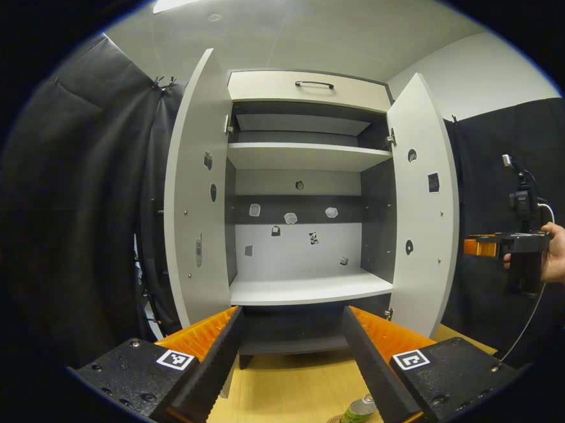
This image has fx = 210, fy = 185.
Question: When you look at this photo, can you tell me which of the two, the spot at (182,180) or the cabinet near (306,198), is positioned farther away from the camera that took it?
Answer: The cabinet near (306,198).

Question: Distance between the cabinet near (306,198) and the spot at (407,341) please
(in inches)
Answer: 27 inches.

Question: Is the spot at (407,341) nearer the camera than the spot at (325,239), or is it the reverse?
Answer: The spot at (407,341).

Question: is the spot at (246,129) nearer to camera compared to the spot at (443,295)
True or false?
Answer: False.

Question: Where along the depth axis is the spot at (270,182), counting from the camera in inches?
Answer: 30 inches.

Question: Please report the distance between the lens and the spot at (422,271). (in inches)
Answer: 14 inches.

